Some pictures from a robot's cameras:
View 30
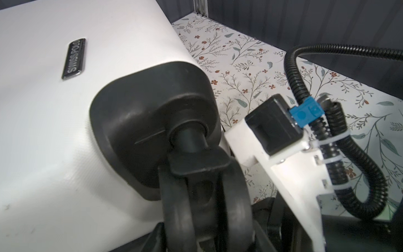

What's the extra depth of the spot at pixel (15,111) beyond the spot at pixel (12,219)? About 1.2 in
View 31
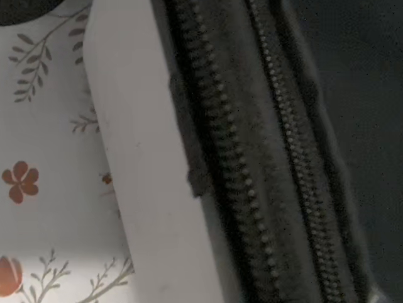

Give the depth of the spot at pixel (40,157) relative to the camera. About 7.2 in
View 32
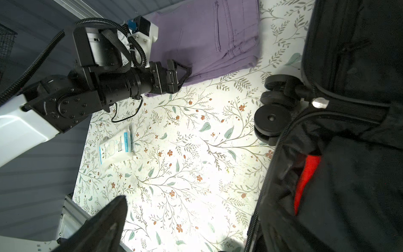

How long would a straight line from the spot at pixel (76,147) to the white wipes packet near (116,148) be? About 13.0 in
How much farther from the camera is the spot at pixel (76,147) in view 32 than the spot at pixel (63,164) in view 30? 20.1 in
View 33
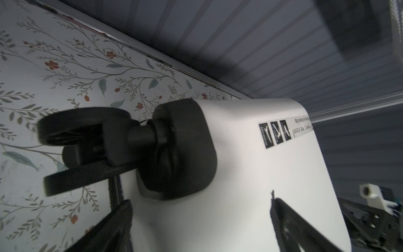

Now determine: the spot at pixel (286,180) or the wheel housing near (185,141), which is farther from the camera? The spot at pixel (286,180)
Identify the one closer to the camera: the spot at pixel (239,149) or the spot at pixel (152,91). The spot at pixel (239,149)
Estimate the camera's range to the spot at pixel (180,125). About 4.2 in
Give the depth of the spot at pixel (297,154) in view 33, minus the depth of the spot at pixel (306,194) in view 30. 3.2 in
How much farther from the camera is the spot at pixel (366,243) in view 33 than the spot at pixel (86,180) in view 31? 4.7 in
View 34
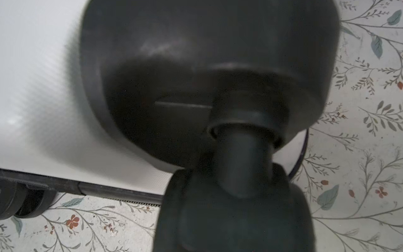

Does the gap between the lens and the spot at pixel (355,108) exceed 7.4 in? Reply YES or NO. YES
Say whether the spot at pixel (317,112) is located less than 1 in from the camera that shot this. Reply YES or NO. NO
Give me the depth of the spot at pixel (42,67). About 2.8 in
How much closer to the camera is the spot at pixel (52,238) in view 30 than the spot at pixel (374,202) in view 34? 4.2 in
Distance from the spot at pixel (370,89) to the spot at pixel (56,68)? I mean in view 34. About 12.8 in
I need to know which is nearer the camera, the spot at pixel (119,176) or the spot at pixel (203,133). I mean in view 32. The spot at pixel (203,133)
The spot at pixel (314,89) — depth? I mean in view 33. About 21.2 in
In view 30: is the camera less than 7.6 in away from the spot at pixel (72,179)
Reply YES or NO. YES
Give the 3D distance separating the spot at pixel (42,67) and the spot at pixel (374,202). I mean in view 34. About 11.8 in
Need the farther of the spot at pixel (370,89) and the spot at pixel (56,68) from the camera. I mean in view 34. The spot at pixel (370,89)
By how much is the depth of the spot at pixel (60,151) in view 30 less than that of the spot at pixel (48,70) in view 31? 3.8 in
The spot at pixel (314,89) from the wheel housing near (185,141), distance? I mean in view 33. About 24.9 in
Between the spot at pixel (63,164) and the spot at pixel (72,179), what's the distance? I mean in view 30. About 0.3 in
